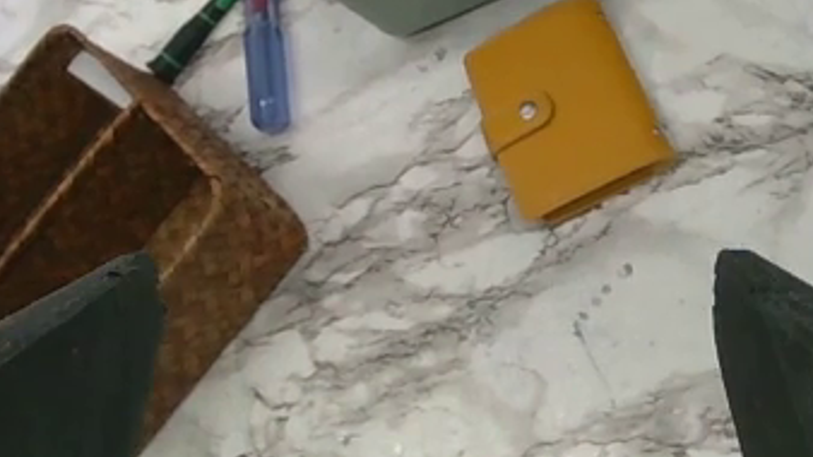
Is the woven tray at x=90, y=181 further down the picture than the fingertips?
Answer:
no
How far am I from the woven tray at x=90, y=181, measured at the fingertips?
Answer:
41.8 cm
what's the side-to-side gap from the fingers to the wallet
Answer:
right by 5.7 cm
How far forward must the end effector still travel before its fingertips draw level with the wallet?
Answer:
22.9 cm
